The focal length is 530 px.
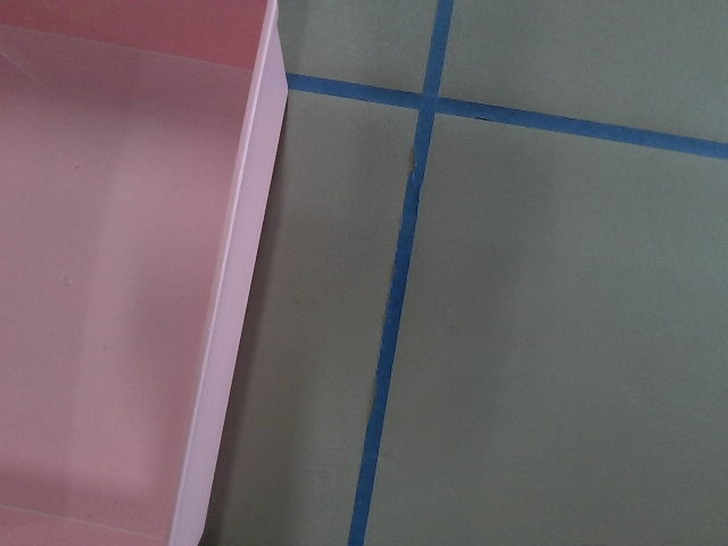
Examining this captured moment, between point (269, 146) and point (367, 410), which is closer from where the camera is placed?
point (269, 146)

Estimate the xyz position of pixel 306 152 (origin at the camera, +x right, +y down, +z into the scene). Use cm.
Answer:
(-3.8, -7.6, 33.6)

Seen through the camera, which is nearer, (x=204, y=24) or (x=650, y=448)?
(x=204, y=24)

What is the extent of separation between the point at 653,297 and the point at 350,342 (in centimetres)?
19.5

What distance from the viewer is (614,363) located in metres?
0.335

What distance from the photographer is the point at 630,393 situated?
0.335 metres

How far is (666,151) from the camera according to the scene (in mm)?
336

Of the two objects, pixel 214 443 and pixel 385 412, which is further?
pixel 385 412

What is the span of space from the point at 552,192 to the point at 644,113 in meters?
0.078

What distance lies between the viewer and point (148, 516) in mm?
332

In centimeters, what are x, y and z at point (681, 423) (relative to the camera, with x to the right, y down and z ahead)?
(20.2, 9.7, 33.5)

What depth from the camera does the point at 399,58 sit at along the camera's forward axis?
0.337 meters

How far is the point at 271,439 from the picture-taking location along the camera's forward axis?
0.335m

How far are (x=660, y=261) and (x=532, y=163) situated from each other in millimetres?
103

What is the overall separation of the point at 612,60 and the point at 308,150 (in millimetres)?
203

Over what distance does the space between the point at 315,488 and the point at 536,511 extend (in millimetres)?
141

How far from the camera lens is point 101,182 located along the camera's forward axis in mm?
334

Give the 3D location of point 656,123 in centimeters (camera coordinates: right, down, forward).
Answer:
(18.7, -9.5, 33.6)

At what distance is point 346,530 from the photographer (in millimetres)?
335

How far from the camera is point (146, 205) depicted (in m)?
0.334

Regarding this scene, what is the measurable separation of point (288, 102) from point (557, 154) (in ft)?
0.575
